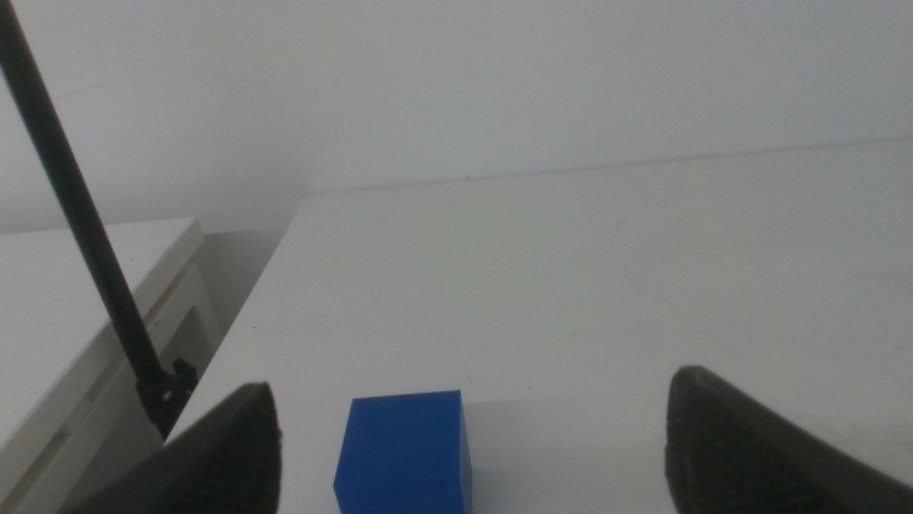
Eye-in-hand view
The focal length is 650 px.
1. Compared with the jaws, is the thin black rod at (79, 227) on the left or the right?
left
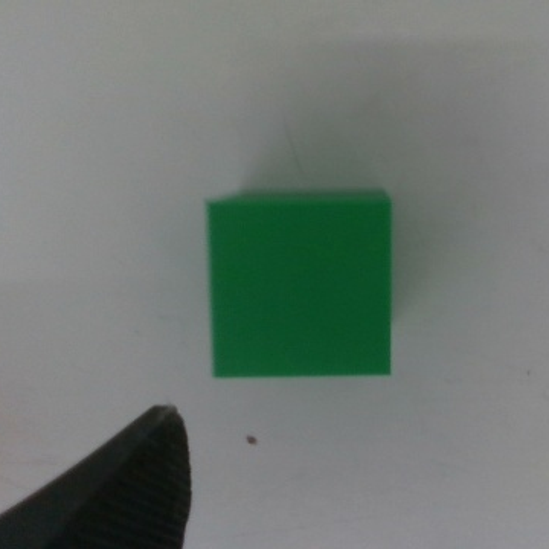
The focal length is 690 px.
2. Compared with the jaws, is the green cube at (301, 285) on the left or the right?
left
